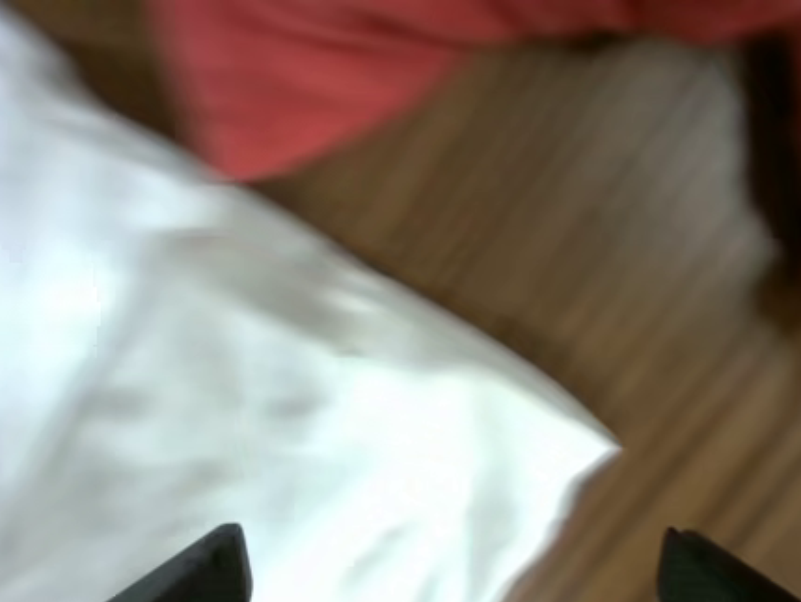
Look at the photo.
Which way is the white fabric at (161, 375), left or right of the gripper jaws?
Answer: left
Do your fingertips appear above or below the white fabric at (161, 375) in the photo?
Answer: below
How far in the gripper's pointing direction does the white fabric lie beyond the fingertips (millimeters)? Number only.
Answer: 47
